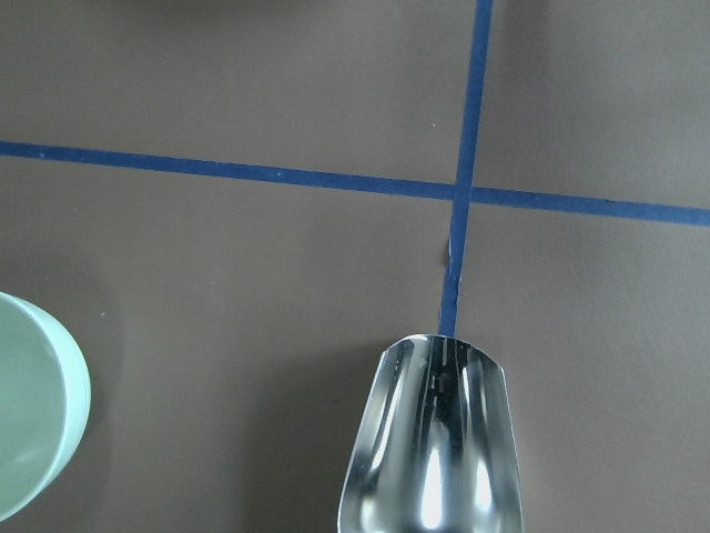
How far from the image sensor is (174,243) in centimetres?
33.8

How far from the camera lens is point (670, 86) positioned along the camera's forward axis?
1.017 feet

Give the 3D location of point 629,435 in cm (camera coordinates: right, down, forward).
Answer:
(15.8, 9.9, 29.6)

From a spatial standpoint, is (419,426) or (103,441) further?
(103,441)

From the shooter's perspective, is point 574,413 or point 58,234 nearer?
point 574,413

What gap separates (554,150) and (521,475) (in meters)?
0.196

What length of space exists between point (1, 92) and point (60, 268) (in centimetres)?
13.6

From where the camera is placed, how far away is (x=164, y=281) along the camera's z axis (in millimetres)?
336

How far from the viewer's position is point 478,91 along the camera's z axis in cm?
32.3

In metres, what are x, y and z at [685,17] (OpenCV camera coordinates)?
(0.202, -0.152, 0.313)

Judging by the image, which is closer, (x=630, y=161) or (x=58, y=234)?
(x=630, y=161)

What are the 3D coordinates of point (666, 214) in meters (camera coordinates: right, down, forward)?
(0.184, -0.030, 0.304)

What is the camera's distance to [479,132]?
0.321m

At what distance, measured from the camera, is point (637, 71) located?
31.3cm

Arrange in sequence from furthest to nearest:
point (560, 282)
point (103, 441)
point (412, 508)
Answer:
1. point (103, 441)
2. point (560, 282)
3. point (412, 508)

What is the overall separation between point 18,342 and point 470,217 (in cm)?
30.7

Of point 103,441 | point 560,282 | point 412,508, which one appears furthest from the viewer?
point 103,441

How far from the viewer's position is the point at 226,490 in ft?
1.049

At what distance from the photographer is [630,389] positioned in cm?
29.8

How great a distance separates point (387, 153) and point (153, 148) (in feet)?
0.517

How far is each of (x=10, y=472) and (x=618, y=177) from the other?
426 millimetres

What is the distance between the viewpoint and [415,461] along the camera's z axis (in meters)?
0.285

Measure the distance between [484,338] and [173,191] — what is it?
0.726 ft
